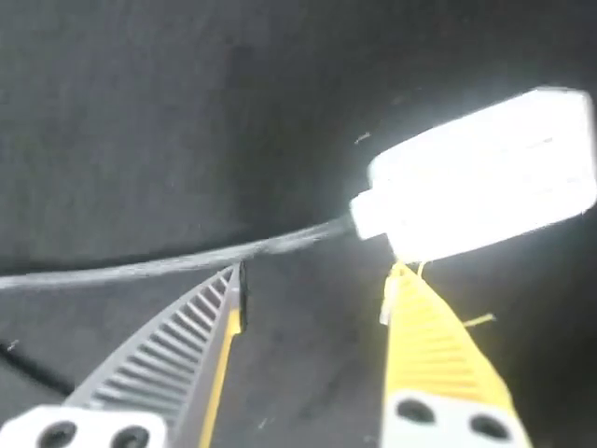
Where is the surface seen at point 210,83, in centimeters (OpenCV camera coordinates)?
(-2.3, -3.9, 12.4)

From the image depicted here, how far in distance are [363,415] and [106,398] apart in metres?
0.106

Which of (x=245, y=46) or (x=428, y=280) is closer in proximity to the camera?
(x=245, y=46)

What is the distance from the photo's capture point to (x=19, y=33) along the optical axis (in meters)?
0.123

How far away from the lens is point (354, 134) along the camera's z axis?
0.126 m

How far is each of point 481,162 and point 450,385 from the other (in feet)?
0.206

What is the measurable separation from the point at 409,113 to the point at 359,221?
1.39 inches

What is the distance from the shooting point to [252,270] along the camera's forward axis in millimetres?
141

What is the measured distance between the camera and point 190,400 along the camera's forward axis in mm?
80

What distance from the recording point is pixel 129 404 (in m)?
0.078

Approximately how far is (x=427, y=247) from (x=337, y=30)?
0.067 metres

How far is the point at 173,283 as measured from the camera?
0.144 m

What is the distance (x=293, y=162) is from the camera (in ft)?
0.425

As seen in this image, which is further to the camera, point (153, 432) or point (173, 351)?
point (173, 351)

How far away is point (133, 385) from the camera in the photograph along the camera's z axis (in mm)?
82

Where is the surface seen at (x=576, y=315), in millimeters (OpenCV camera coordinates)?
(94, 32, 139)

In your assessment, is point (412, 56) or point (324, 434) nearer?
point (412, 56)

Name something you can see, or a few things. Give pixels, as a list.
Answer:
- block [485,201]
- cord [186,263]
